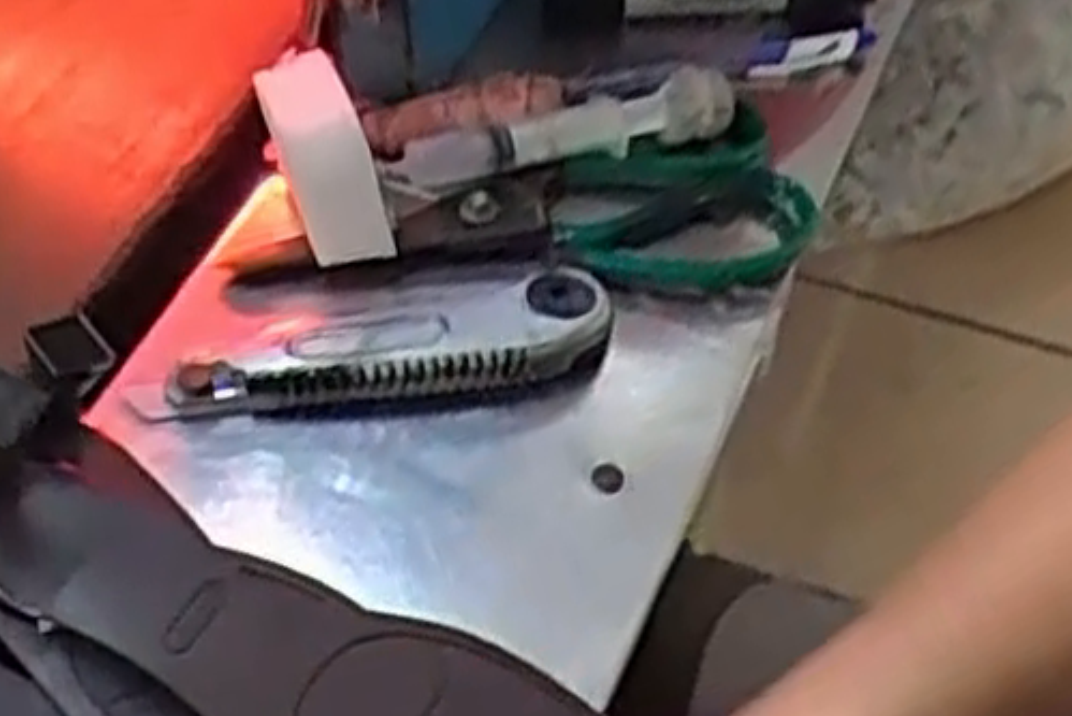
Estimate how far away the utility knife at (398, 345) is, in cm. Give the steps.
Edge pixels: (124, 398), (613, 311)
Actual size parallel to the image plane ≈ 16.5 cm
Size in the image = sqrt((613 - 124)^2 + (398 - 311)^2) = 497 px
Focal length ≈ 1550 px
Distance = focal length * actual size / size in the image = 1550 * 16.5 / 497 = 51.5 cm
